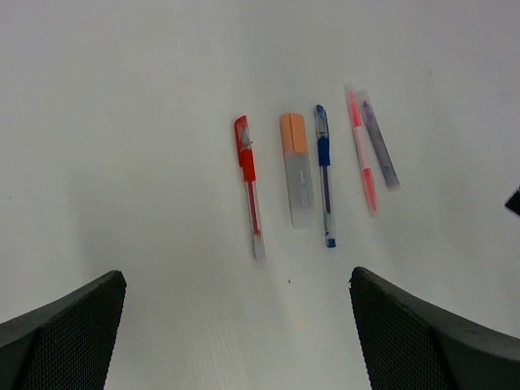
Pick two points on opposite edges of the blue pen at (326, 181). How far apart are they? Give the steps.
True size ≈ 15.1 cm
Edge pixels: (320, 105), (332, 248)
Size in pixels = √((332 - 320)² + (248 - 105)²) = 144 px
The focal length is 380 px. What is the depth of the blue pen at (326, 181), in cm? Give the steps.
Distance from the camera = focal length · true size / size in pixels = 380 · 15.1 / 144 = 39.8 cm
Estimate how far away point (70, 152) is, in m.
0.310
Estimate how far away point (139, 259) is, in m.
0.308
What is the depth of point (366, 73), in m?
0.448
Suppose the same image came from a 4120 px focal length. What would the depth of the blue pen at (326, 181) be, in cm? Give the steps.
Distance from the camera = focal length · true size / size in pixels = 4120 · 15.1 / 144 = 432.0 cm
